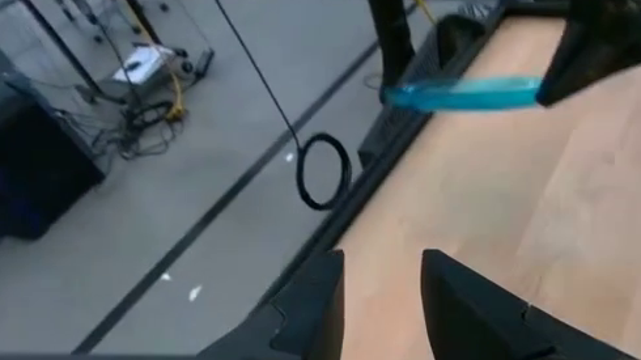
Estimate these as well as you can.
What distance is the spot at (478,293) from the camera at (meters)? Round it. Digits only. 0.08
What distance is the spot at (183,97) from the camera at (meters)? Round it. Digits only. 2.63
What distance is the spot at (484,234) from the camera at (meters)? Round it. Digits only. 0.39
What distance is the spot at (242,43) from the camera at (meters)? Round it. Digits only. 2.83
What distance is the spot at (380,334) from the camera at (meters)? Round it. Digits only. 0.35
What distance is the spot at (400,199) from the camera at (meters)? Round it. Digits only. 0.45
